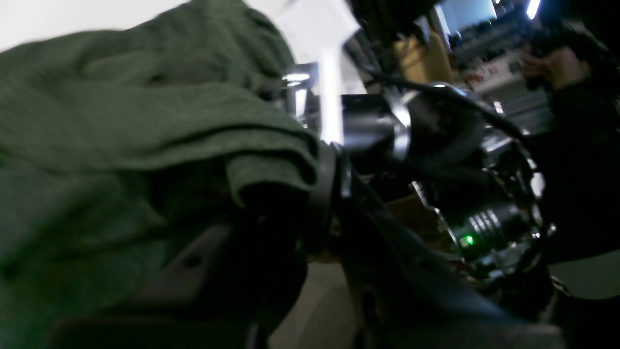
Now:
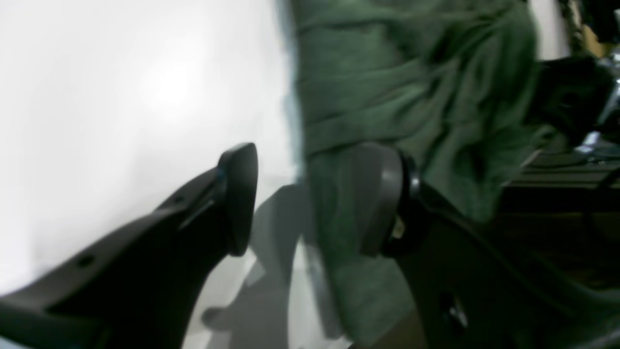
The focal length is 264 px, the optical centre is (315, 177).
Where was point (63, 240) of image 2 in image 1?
out of view
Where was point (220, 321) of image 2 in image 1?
out of view
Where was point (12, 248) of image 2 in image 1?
out of view
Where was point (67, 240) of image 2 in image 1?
out of view
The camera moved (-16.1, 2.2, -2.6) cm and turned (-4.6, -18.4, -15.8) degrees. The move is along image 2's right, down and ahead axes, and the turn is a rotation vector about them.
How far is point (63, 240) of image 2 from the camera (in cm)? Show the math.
Match in image 1: out of view, so can't triangulate
Depth by eye ~ 9.8 cm
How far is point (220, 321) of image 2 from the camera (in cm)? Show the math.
Match in image 1: out of view, so can't triangulate
Depth by eye ~ 13.1 cm
